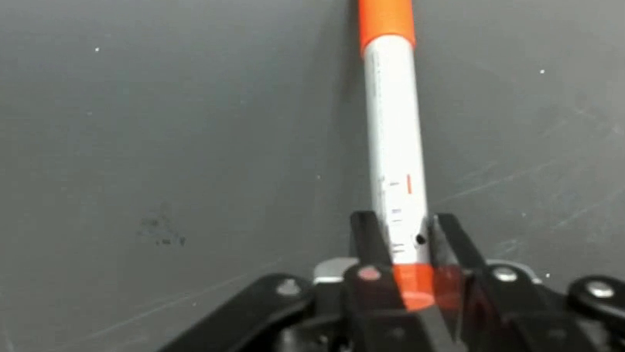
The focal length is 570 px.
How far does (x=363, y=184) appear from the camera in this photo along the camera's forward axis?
240 millimetres

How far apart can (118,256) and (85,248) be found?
0.014 metres

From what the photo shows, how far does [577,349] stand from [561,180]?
16.8 cm

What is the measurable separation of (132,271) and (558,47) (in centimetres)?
20.1

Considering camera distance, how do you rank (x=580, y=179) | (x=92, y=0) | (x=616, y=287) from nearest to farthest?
1. (x=616, y=287)
2. (x=92, y=0)
3. (x=580, y=179)

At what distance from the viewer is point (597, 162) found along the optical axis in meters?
0.248

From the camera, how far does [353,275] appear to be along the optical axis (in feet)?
0.416

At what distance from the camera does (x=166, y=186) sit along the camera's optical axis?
0.233 meters

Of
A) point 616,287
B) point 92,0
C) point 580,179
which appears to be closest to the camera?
point 616,287

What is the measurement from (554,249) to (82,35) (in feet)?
0.713

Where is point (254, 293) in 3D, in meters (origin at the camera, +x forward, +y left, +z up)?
(0.118, 0.012, -0.025)

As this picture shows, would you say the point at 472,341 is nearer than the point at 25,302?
Yes

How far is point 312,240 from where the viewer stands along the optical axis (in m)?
0.241

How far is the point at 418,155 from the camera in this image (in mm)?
179

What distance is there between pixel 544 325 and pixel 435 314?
15.2 centimetres

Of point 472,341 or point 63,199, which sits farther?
point 63,199

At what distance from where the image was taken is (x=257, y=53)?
230mm

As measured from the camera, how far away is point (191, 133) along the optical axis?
23.1 centimetres

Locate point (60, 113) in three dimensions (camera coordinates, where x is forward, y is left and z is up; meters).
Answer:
(0.226, 0.100, 0.025)

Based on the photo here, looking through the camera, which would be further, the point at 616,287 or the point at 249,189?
the point at 249,189

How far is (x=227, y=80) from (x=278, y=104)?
0.074 feet

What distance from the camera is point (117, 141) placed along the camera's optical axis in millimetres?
229

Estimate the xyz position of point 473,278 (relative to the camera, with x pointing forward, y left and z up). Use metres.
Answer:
(0.132, -0.038, -0.024)
